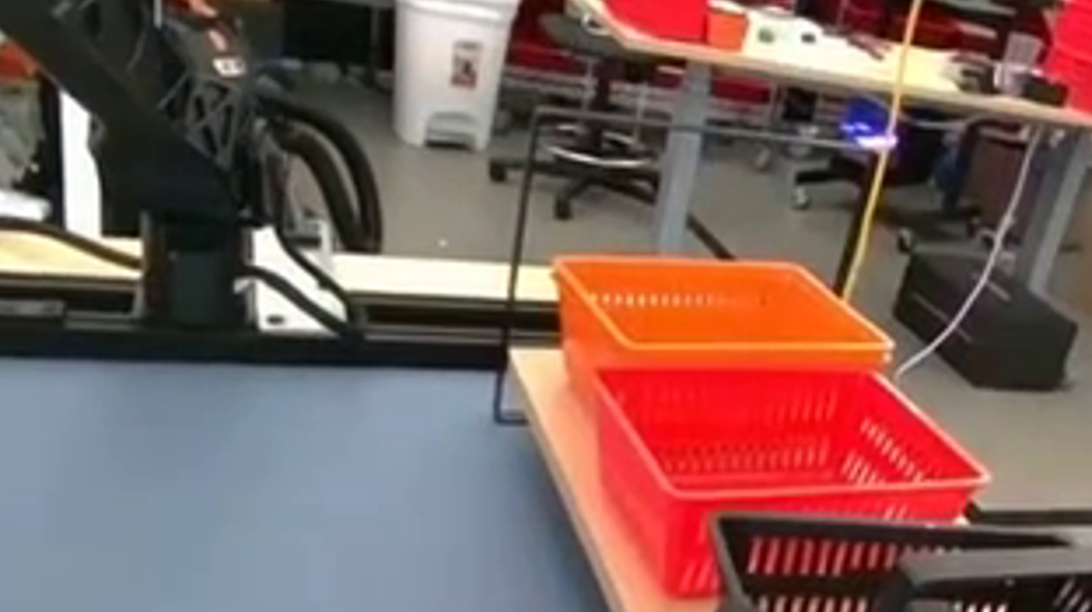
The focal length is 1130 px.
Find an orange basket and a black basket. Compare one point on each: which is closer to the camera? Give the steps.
Orange basket: pixel (656, 312), depth ≈ 58.8 cm
Black basket: pixel (810, 571), depth ≈ 43.8 cm
Compare the depths: 43.8 < 58.8
Closer to the camera: black basket
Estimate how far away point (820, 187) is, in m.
3.772
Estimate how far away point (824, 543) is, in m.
0.435
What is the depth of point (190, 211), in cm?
61.0
